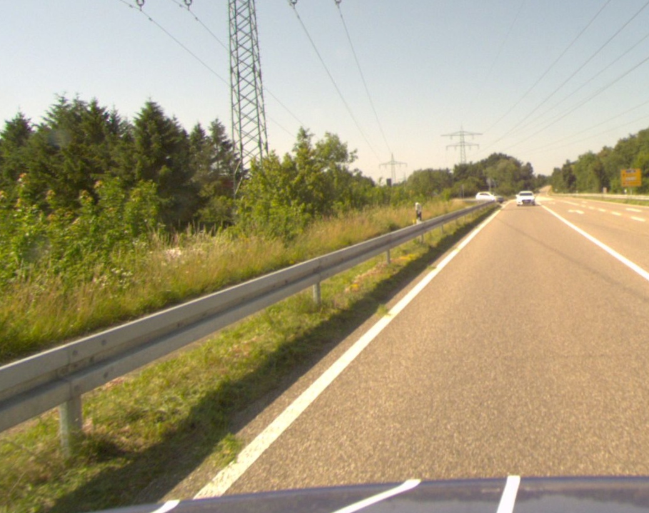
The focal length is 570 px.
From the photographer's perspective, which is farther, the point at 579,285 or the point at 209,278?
the point at 209,278

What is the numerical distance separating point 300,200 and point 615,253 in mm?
14797

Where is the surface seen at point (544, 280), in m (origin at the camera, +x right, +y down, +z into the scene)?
(3.97, 0.51, 9.83)

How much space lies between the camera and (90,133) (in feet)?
207

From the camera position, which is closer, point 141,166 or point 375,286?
point 375,286

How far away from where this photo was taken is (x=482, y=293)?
29.7 ft

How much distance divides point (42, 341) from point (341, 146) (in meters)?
36.0

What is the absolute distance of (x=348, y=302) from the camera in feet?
27.8

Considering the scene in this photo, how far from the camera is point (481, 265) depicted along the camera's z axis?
12.2 m

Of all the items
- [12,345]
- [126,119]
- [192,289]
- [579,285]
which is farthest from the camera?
[126,119]

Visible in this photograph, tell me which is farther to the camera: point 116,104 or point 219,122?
point 219,122

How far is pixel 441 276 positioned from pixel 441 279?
0.45 metres

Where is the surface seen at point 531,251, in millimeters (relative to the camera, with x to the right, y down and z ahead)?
(5438, -29, 14364)

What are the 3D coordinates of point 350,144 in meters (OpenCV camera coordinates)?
(2.17, -8.19, 43.09)

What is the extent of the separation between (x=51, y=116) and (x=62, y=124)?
221 cm

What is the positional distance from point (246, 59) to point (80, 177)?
24277 mm

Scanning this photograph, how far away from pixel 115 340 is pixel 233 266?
4025 mm

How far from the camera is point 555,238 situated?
59.2 ft

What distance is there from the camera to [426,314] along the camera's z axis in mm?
7885

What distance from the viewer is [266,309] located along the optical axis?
632cm

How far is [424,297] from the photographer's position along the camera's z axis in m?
9.03

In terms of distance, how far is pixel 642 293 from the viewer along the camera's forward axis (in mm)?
7941

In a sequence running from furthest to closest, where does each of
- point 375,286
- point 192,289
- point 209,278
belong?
point 209,278, point 192,289, point 375,286
